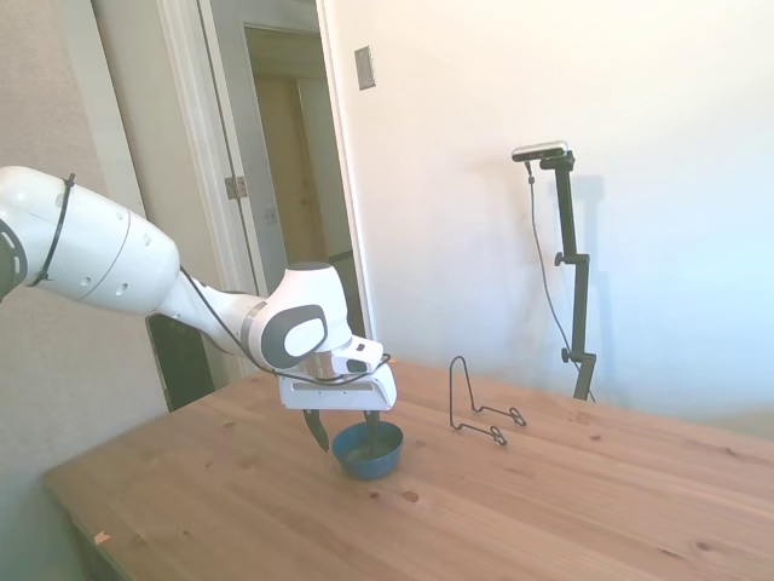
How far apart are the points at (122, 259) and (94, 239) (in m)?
0.03
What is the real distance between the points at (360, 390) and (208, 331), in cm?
25.2
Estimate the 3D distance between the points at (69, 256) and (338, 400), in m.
0.46
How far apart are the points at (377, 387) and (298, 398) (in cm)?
14.7
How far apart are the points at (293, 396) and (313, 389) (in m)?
0.04
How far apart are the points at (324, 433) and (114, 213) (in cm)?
52.1
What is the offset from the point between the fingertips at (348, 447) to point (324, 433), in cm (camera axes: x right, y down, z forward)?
-4.3, -2.4, -0.1
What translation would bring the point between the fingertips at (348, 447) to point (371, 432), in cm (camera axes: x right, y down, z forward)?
4.2, -3.7, -3.9
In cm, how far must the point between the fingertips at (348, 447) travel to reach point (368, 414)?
9.5
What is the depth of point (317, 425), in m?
0.82
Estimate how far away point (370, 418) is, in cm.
79.2
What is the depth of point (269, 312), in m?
0.65
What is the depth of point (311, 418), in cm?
82.1
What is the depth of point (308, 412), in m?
0.82
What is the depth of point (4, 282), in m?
0.37
